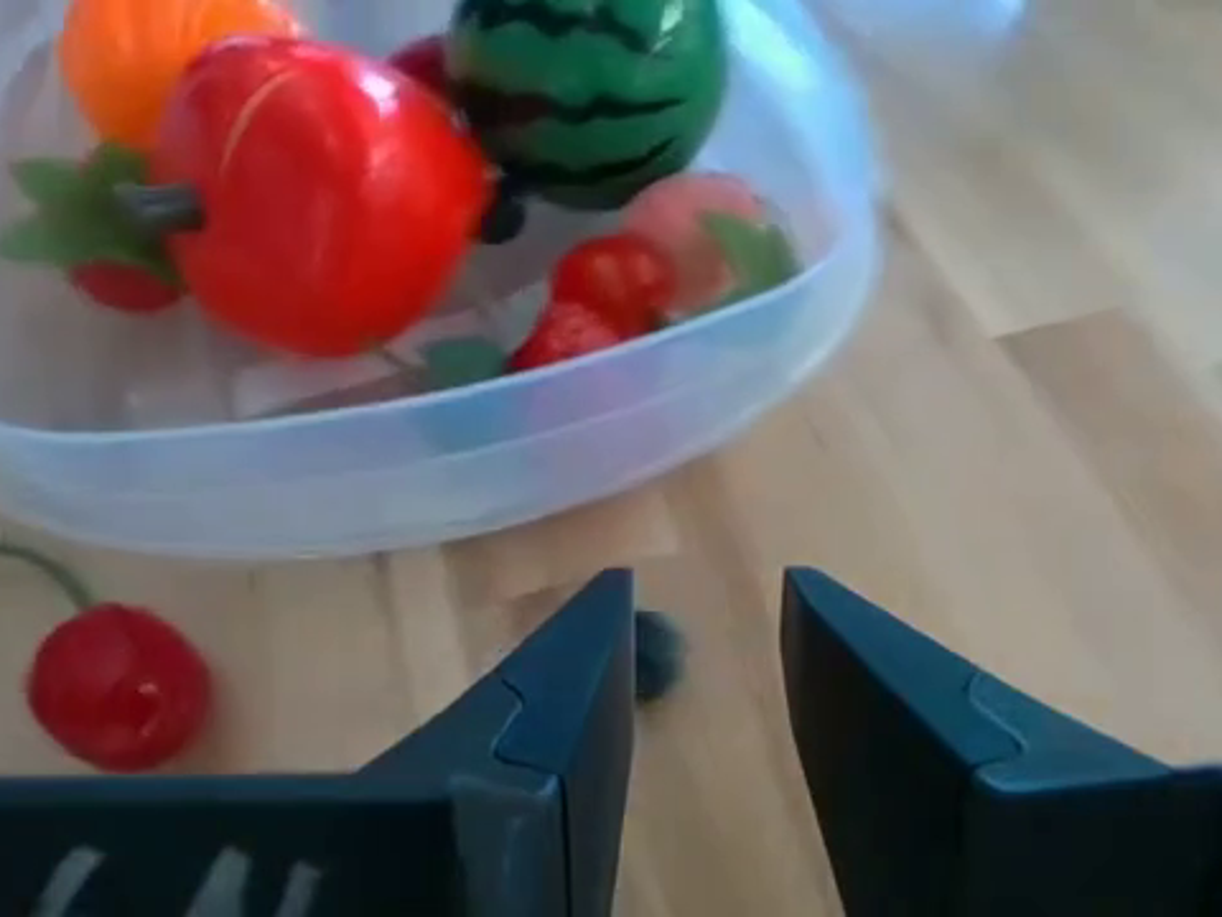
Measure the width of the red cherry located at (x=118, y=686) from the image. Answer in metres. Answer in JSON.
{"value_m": 0.027}
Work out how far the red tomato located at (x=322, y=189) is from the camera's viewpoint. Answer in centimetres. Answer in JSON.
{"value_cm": 13.6}
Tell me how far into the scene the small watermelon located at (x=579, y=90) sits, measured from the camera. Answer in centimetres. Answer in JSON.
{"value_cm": 15.5}
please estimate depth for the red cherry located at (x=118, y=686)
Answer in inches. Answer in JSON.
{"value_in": 4.8}
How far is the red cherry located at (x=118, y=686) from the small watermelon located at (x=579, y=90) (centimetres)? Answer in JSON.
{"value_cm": 12.7}
